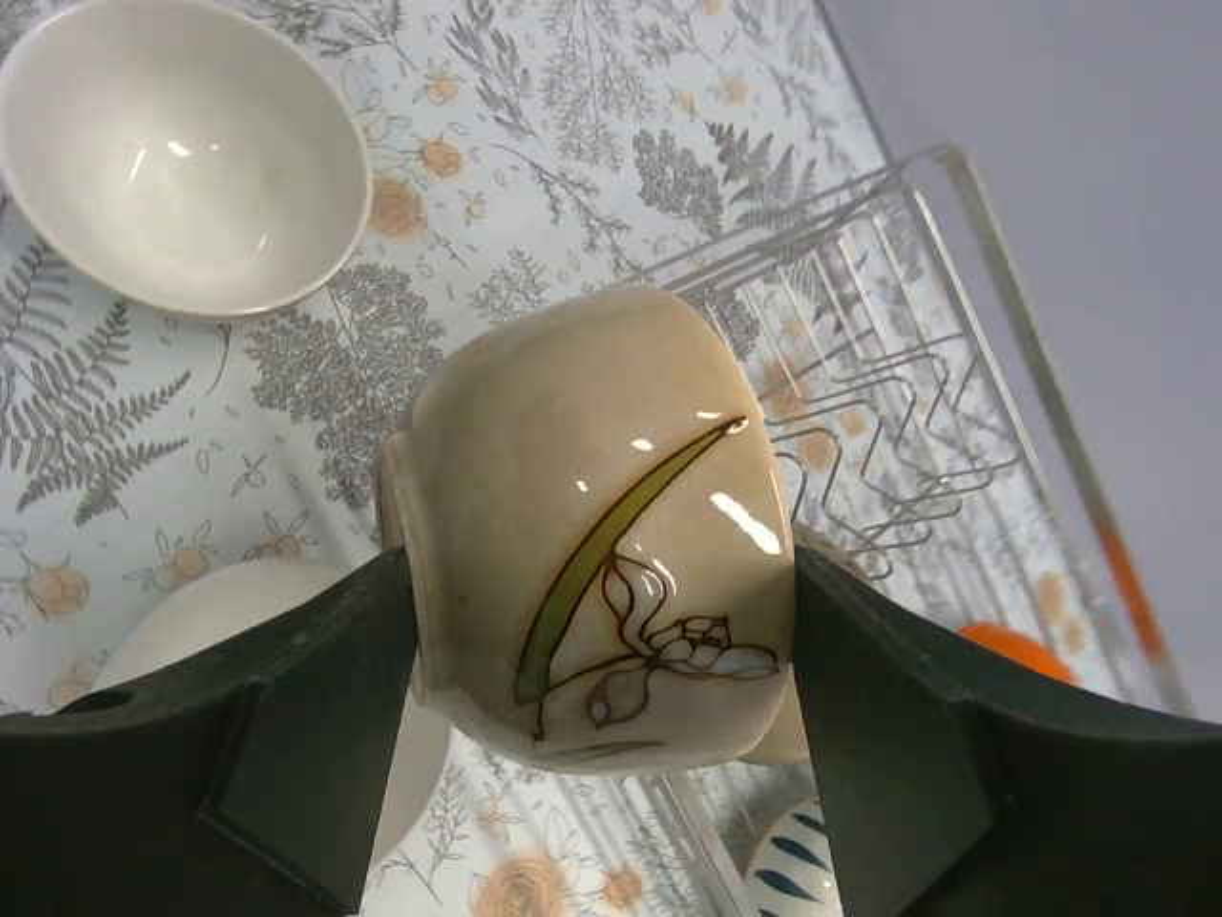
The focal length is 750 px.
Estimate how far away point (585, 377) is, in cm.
13.7
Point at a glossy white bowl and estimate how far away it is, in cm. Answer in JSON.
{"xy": [184, 157], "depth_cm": 31.2}
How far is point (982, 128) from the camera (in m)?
0.508
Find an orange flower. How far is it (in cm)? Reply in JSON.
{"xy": [396, 214], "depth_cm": 35.6}
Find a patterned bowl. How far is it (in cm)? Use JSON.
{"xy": [579, 482], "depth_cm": 12.9}
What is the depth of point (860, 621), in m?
0.103
